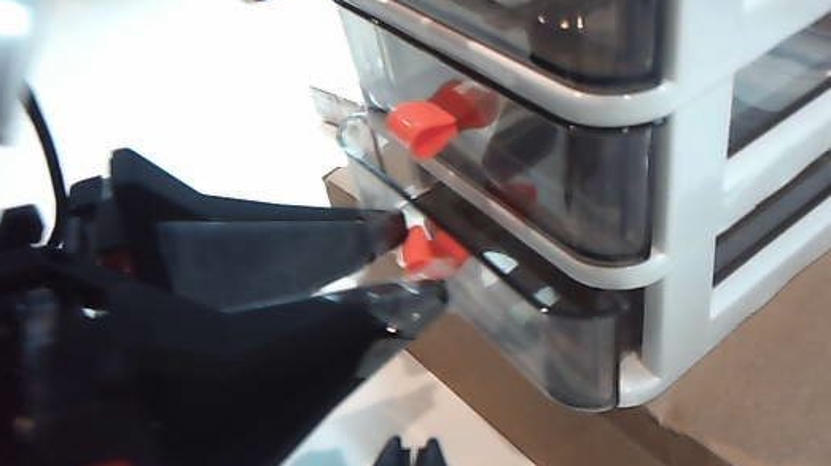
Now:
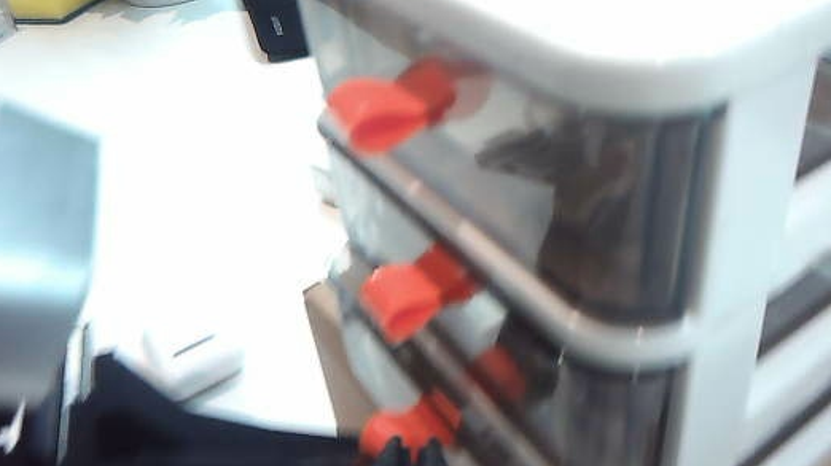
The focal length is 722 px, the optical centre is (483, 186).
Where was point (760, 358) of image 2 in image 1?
[732, 151]
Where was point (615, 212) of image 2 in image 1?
out of view
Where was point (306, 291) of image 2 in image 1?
[326, 176]
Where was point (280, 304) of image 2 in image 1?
hidden
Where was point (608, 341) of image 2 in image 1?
[602, 103]
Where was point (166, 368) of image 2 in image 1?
hidden
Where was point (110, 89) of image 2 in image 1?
[102, 38]
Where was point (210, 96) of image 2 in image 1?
[202, 35]
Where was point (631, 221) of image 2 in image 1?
out of view
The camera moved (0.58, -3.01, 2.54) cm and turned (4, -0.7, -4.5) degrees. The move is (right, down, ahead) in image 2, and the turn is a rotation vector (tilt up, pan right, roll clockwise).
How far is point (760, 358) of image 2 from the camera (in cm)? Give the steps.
Same point in image 1: (732, 151)
Lens distortion: small
Corrected for the turn = (732, 151) rotated by (-4, 0.7, 4.5) degrees = (742, 221)
Parallax in y = 221 - 358 = -137 px
Pixels from centre = 221 - 186 = 35 px
Depth = (focal length × move down - pixels from centre × move ahead) / parallax = (722 × (-3.01) - 35 × 2.54) / (-137) = (-2173.22 - 88.9) / (-137) = -2262.12 / (-137) = 16.5 cm
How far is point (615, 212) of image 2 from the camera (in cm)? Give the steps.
Same point in image 1: out of view, so can't triangulate
Depth ≈ 11.3 cm
